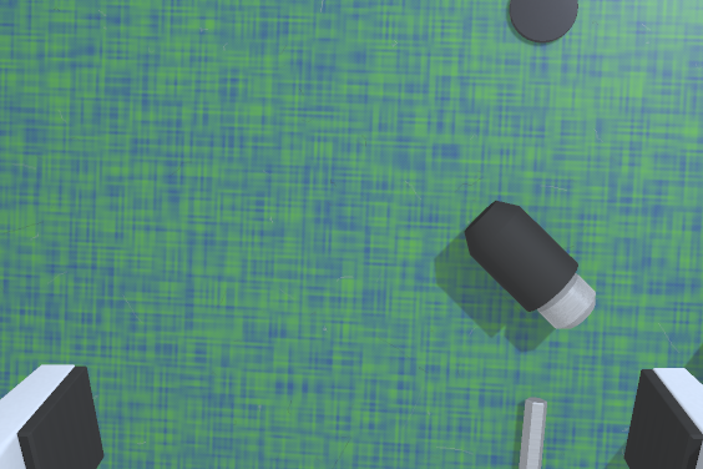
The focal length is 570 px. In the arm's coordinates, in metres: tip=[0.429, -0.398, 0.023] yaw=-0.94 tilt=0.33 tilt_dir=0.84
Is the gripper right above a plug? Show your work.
Plug: at (530, 265)
Going straight down, the gripper lands at: (390, 317)
Offset right in the image ≈ 0.047 m
Offset up in the image ≈ 0.022 m
Image right, in the arm's axes = (cos(yaw), sin(yaw)) = (cos(-0.94), sin(-0.94)) = (0.590, -0.808)
Image up, in the arm's axes = (-sin(yaw), cos(yaw)) = (0.808, 0.590)
Move = offset right * image right + offset up * image up = 0.047 * (0.590, -0.808) + 0.022 * (0.808, 0.590) = (0.046, -0.025) m
Goal = tip + move = (0.429, -0.398) + (0.046, -0.025) = (0.475, -0.423) m
Distance to move = sqrt(0.046^2 + (-0.025)^2) = 0.052 m
Lined up (within 0.02 m)? 0.052 >= 0.02, so no
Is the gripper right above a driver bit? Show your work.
Driver bit: at (530, 463)
Going straight down, the gripper lands at: (390, 317)
Offset right in the image ≈ 0.052 m
Offset up in the image ≈ -0.051 m
Image right, in the arm's axes = (cos(yaw), sin(yaw)) = (cos(-0.94), sin(-0.94)) = (0.590, -0.808)
Image up, in the arm's axes = (-sin(yaw), cos(yaw)) = (0.808, 0.590)
Move = offset right * image right + offset up * image up = 0.052 * (0.590, -0.808) + (-0.051) * (0.808, 0.590) = (-0.011, -0.072) m
Goal = tip + move = (0.429, -0.398) + (-0.011, -0.072) = (0.418, -0.470) m
Distance to move = sqrt((-0.011)^2 + (-0.072)^2) = 0.073 m
Lined up (within 0.02 m)? 0.073 >= 0.02, so no
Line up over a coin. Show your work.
Coin: at (544, 8)
Going straight down, the gripper lands at: (390, 317)
Offset right in the image ≈ 0.055 m
Offset up in the image ≈ 0.114 m
Image right, in the arm's axes = (cos(yaw), sin(yaw)) = (cos(-0.94), sin(-0.94)) = (0.590, -0.808)
Image up, in the arm's axes = (-sin(yaw), cos(yaw)) = (0.808, 0.590)
Move = offset right * image right + offset up * image up = 0.055 * (0.590, -0.808) + 0.114 * (0.808, 0.590) = (0.125, 0.023) m
Goal = tip + move = (0.429, -0.398) + (0.125, 0.023) = (0.554, -0.375) m
Distance to move = sqrt(0.125^2 + 0.023^2) = 0.127 m
Lined up before moving (within 0.02 m)? 0.127 >= 0.02, so no
